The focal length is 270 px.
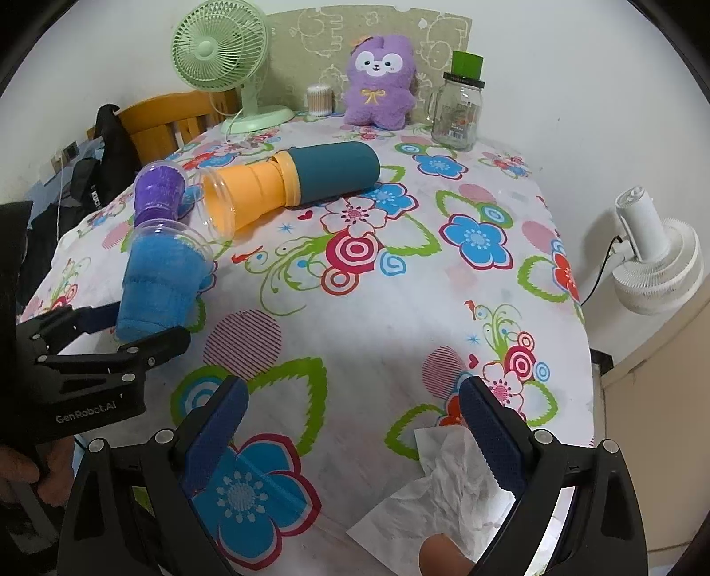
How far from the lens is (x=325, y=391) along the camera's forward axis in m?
0.162

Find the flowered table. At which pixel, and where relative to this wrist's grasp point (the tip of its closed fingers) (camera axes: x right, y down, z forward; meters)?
[355,355], offset (0.001, -0.003, 0.048)

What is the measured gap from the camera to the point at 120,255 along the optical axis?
0.237 m

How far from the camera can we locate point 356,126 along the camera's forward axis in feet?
1.470

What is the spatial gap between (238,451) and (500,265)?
0.261m

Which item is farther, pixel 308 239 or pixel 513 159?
pixel 513 159

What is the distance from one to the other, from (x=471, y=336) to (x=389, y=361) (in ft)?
0.214

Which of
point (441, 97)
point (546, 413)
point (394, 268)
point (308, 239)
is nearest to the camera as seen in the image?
point (546, 413)

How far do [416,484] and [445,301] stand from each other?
0.135 meters

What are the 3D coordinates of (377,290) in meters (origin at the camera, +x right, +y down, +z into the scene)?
(0.019, -0.010, 0.210)

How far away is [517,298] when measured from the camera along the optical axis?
20.8 centimetres

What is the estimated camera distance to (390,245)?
24.0 cm

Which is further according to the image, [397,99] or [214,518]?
[397,99]

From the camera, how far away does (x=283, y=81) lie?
48.5 cm

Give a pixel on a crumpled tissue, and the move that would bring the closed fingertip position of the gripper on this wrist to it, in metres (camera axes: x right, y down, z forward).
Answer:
(448, 492), offset (0.053, 0.071, -0.009)

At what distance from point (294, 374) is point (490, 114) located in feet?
2.022

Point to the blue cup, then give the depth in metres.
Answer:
[162, 279], 0.154 metres

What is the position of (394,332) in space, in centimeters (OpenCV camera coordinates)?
(2.9, 2.0, 18.8)

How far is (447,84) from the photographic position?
32.4cm

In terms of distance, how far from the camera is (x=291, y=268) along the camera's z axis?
22.2cm
